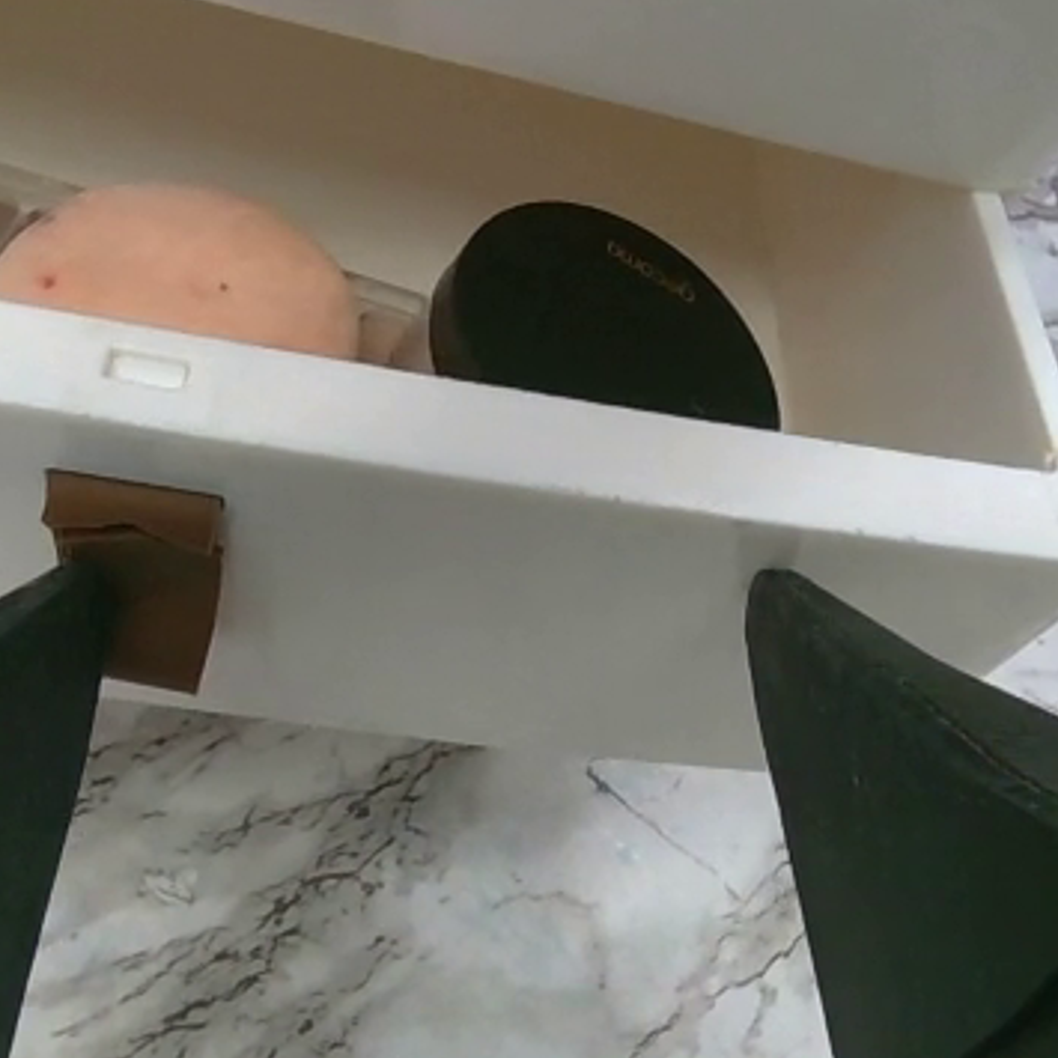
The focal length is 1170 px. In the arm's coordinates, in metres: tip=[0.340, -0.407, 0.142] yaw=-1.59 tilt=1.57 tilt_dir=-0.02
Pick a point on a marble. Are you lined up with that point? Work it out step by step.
Marble: pixel (326, 940)
Where the gripper would land if lowered straight down: (424, 597)
Error right in the image ≈ 0.007 m, after correcting for the viewing angle (in raw pixels, the point is left of the landing spot)
Error up in the image ≈ -0.004 m
Image right, in the arm's axes = (cos(yaw), sin(yaw)) = (cos(-1.59), sin(-1.59)) = (-0.019, -1.000)
Image up, in the arm's axes = (-sin(yaw), cos(yaw)) = (1.000, -0.019)
Move = error right · image right + error up · image up = 0.007 · (-0.019, -1.000) + (-0.004) · (1.000, -0.019) = (-0.004, -0.007) m
New position = tip + move = (0.340, -0.407) + (-0.004, -0.007) = (0.336, -0.414) m
Distance to move = √((-0.004)² + (-0.007)²) = 0.008 m
Lined up (within 0.02 m)? 0.008 < 0.02, so yes
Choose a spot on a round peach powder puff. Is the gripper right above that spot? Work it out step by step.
Round peach powder puff: pixel (180, 257)
Where the gripper would land if lowered straight down: (424, 597)
Error right in the image ≈ -0.040 m
Error up in the image ≈ 0.058 m
Image right, in the arm's axes = (cos(yaw), sin(yaw)) = (cos(-1.59), sin(-1.59)) = (-0.019, -1.000)
Image up, in the arm's axes = (-sin(yaw), cos(yaw)) = (1.000, -0.019)
Move = error right · image right + error up · image up = -0.040 · (-0.019, -1.000) + 0.058 · (1.000, -0.019) = (0.059, 0.039) m
New position = tip + move = (0.340, -0.407) + (0.059, 0.039) = (0.399, -0.368) m
Distance to move = √(0.059² + 0.039²) = 0.071 m
Lined up (within 0.02 m)? 0.071 ≥ 0.02, so no
